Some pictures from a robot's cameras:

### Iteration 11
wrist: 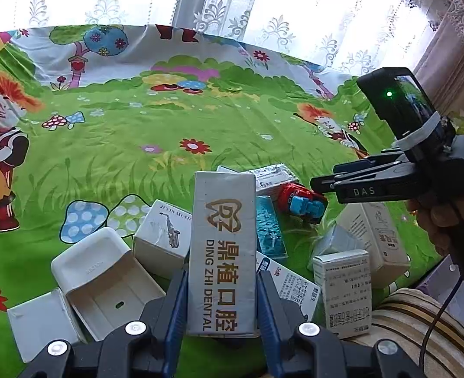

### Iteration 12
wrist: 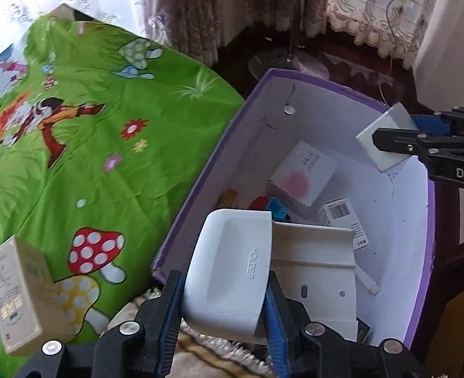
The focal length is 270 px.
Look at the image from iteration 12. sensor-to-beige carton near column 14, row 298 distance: 6 inches
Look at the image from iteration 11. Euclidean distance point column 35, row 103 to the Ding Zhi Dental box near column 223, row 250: 15 inches
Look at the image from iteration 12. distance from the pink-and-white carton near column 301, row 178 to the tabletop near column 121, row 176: 9 inches
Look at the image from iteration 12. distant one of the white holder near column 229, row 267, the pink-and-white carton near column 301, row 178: The pink-and-white carton
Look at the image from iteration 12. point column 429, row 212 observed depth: 9 inches
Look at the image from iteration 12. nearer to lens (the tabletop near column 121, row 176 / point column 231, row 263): Point column 231, row 263
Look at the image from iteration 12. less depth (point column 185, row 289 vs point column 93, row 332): Point column 185, row 289
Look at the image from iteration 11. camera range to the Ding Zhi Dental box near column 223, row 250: 5 inches
